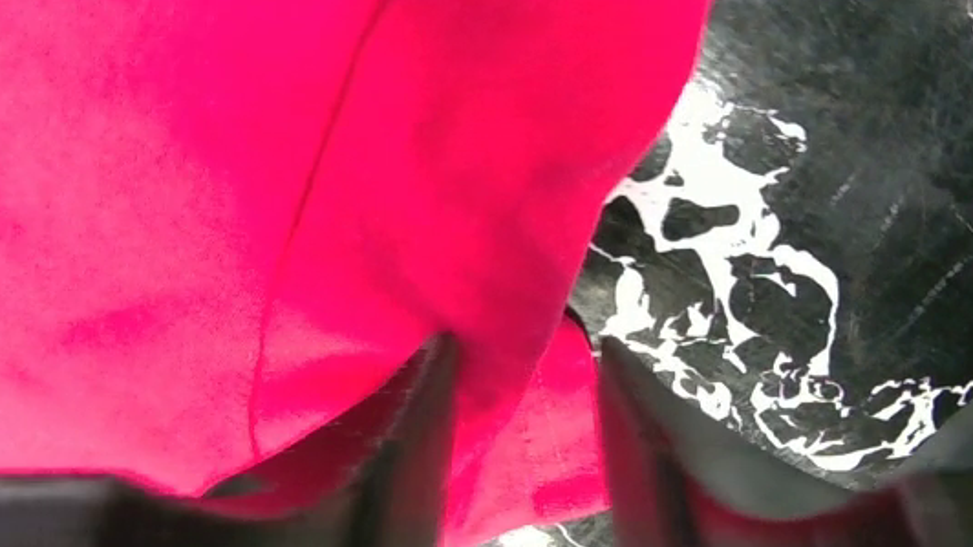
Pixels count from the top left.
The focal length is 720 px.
What's the forward offset of the red cloth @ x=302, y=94 from the fingertips along the tool axis? Reply in plain English. Answer: 30 millimeters.
how far left-right is the red cloth relative to the hand
Reply in plain English. Answer: Estimate: 42 millimeters to the left.
